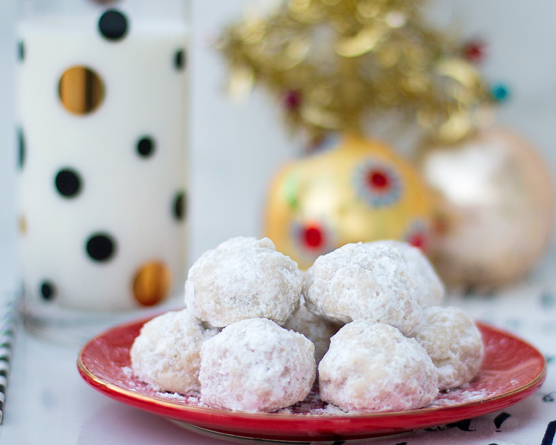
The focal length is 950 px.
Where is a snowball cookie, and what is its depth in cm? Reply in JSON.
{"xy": [362, 287], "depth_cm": 29.8}
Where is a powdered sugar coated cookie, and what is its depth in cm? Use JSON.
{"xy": [376, 369], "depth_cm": 28.1}
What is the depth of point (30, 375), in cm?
35.3
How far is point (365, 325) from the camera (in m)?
0.293
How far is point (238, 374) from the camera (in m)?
0.282
